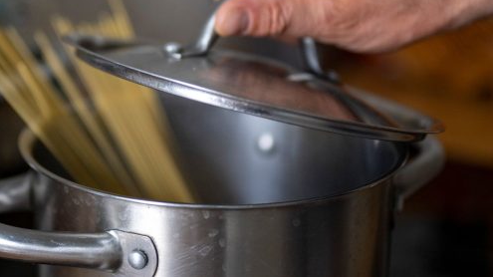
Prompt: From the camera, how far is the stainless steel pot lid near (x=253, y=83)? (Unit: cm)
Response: 82.6 centimeters

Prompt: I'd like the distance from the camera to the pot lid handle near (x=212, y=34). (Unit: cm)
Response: 86.6 centimeters

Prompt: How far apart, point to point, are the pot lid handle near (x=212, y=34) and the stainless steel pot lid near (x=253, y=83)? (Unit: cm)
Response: 5.1 centimeters

